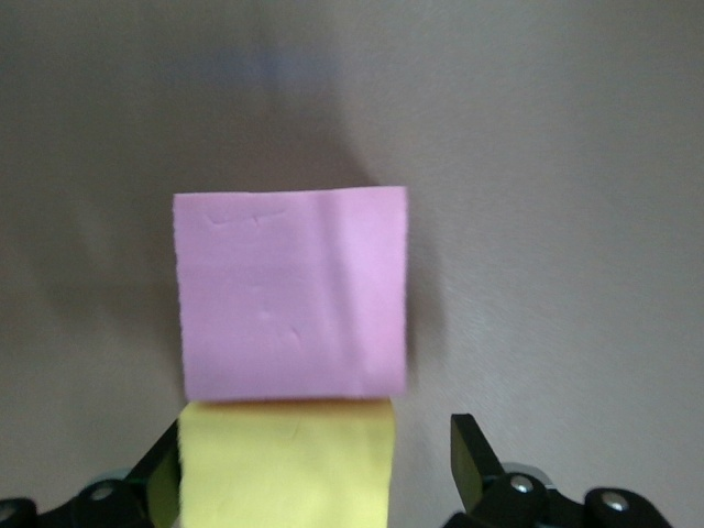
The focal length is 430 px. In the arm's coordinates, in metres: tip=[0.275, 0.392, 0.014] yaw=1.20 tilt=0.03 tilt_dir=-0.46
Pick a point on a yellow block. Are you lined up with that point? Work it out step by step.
Yellow block: at (286, 462)
Where the gripper would land: (326, 420)
Offset right in the image ≈ -0.009 m
Offset up in the image ≈ 0.009 m (as if seen from straight overhead; perspective puts the point's pixel below the landing spot)
Image right, in the arm's axes = (cos(yaw), sin(yaw)) = (cos(1.20), sin(1.20)) = (0.362, 0.932)
Image up, in the arm's axes = (-sin(yaw), cos(yaw)) = (-0.932, 0.362)
Move = offset right × image right + offset up × image up = -0.009 × (0.362, 0.932) + 0.009 × (-0.932, 0.362) = (-0.012, -0.005) m
Goal = tip + move = (0.275, 0.392) + (-0.012, -0.005) = (0.263, 0.387) m
Distance to move = √((-0.012)² + (-0.005)²) = 0.013 m
Lined up (within 0.02 m)? 0.013 < 0.02, so yes
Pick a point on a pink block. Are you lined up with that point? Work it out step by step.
Pink block: at (292, 292)
Where the gripper would land: (326, 420)
Offset right in the image ≈ -0.005 m
Offset up in the image ≈ 0.060 m
Image right, in the arm's axes = (cos(yaw), sin(yaw)) = (cos(1.20), sin(1.20)) = (0.362, 0.932)
Image up, in the arm's axes = (-sin(yaw), cos(yaw)) = (-0.932, 0.362)
Move = offset right × image right + offset up × image up = -0.005 × (0.362, 0.932) + 0.060 × (-0.932, 0.362) = (-0.058, 0.017) m
Goal = tip + move = (0.275, 0.392) + (-0.058, 0.017) = (0.217, 0.409) m
Distance to move = √((-0.058)² + 0.017²) = 0.060 m
Lined up (within 0.02 m)? 0.060 ≥ 0.02, so no
